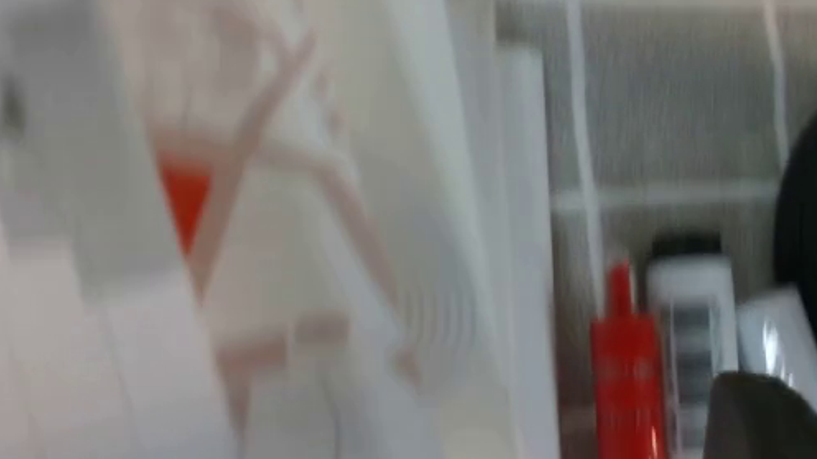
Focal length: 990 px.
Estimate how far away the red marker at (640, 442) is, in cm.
16.8
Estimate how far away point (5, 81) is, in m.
0.103
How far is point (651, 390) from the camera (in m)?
0.176
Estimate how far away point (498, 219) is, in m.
0.179
